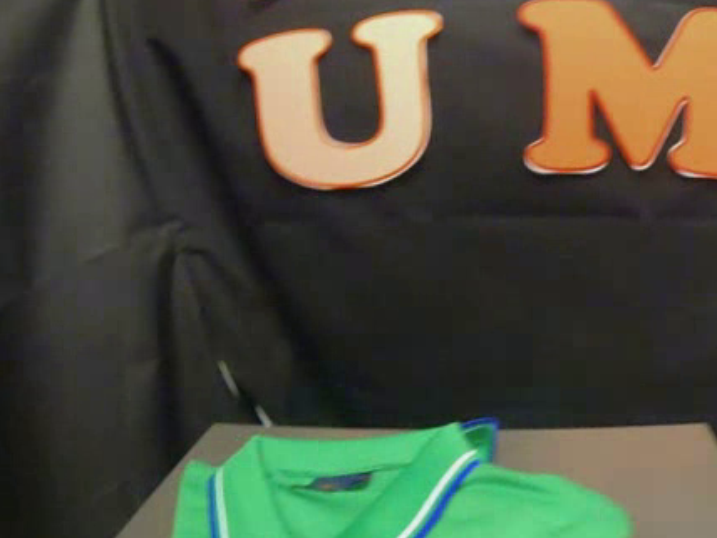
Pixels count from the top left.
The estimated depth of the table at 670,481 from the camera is 28.4 cm.
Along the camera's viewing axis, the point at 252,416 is 99.0 cm out.
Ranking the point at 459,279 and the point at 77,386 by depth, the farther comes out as the point at 459,279.
